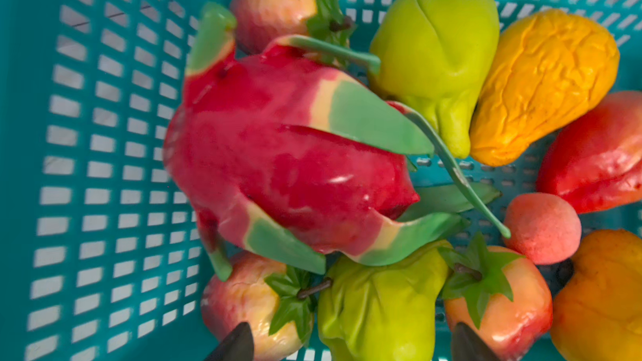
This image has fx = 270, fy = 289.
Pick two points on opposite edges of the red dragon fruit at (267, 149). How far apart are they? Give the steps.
Physical span ≈ 8.4 cm
Edge pixels: (182, 190), (376, 97)
Span in the image = √((376 − 182)² + (190 − 97)²) = 215 px
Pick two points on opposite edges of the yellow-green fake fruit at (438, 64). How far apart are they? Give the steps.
Physical span ≈ 6.0 cm
Edge pixels: (370, 47), (485, 77)
Span in the image = √((485 − 370)² + (77 − 47)²) = 119 px
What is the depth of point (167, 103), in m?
0.14
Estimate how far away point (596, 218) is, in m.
0.18
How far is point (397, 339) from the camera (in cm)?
12.1
